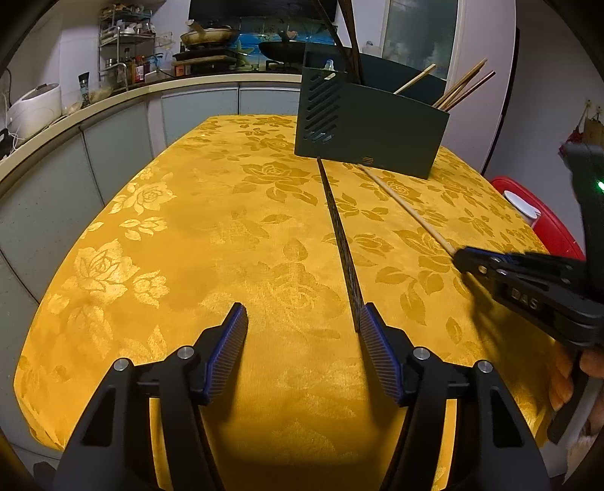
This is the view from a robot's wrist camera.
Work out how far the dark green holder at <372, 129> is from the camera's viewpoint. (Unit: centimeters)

26.9 cm.

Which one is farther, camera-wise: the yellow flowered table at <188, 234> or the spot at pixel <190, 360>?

The yellow flowered table at <188, 234>.

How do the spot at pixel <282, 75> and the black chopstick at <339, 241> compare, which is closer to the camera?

The black chopstick at <339, 241>.

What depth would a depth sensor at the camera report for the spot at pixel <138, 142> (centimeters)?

75.3 cm.

